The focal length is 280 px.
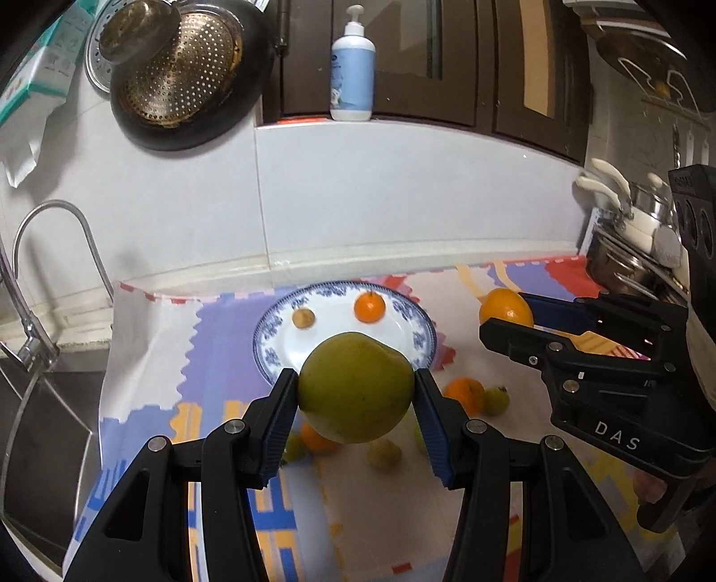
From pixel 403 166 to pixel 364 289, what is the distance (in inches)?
7.48

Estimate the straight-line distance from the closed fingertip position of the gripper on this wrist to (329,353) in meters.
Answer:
0.036

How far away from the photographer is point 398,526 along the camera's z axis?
0.160 m

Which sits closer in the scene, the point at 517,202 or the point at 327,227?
the point at 327,227

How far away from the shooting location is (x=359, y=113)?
1.005 feet

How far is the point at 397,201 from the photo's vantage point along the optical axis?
0.386m

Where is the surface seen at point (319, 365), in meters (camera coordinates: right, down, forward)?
(-0.013, 0.022, 0.099)

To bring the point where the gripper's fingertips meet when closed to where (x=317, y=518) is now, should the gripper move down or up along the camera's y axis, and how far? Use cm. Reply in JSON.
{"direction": "down", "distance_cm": 13.3}

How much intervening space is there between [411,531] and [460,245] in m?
0.431

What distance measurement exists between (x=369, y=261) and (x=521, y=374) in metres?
0.271

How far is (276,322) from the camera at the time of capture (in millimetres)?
345

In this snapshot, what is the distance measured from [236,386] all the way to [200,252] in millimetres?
212

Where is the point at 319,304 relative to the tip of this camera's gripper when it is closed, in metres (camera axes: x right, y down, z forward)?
(-0.049, -0.034, 0.252)

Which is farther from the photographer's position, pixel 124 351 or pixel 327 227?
pixel 327 227

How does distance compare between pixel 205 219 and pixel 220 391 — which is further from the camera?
pixel 205 219

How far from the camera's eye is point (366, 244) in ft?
1.370

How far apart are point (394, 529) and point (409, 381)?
0.154m

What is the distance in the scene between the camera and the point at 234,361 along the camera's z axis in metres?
0.300

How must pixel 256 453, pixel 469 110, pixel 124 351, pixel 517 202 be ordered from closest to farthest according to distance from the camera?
pixel 256 453 → pixel 124 351 → pixel 469 110 → pixel 517 202

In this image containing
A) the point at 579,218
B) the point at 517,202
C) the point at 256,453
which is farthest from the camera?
the point at 579,218

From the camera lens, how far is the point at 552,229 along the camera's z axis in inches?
19.10

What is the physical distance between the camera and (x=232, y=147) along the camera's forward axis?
0.937ft

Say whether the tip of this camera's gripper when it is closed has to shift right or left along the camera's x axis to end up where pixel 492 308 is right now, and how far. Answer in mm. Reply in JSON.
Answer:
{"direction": "right", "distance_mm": 79}

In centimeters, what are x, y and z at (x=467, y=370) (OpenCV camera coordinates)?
(13.1, 7.7, 29.3)

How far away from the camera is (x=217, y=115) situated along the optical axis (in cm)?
23.3

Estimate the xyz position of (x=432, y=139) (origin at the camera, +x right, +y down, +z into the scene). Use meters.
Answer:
(0.111, -0.238, 0.335)

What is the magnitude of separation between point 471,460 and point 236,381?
10.67 inches
